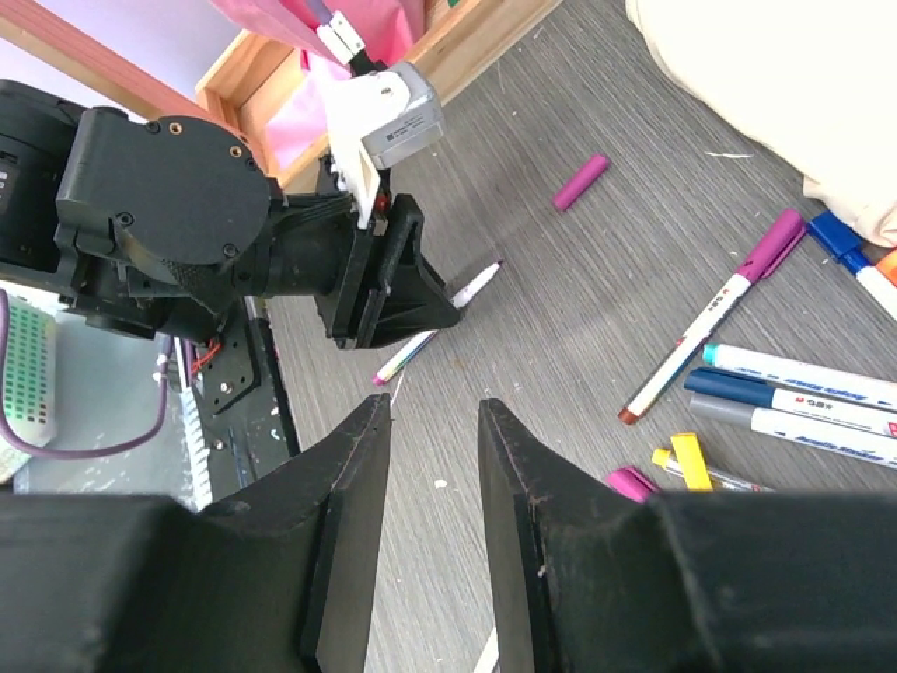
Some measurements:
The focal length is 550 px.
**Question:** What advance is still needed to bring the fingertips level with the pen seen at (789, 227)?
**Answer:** 14.3 cm

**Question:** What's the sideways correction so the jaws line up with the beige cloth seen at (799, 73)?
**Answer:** right by 17.7 cm

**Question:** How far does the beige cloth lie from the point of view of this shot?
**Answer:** 26.5 cm

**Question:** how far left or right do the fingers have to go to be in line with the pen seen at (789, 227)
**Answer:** right by 18.2 cm

